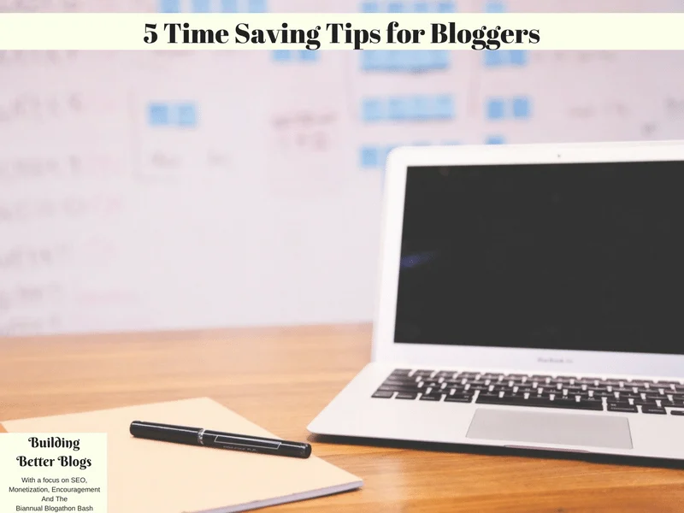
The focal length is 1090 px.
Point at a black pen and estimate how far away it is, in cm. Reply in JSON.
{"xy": [217, 439], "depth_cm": 70.3}
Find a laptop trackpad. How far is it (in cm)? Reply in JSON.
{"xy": [551, 429], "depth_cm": 71.4}
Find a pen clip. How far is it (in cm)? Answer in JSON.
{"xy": [246, 443], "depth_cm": 69.5}
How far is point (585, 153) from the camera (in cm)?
90.3
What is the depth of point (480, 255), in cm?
91.2
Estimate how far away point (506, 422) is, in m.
0.730
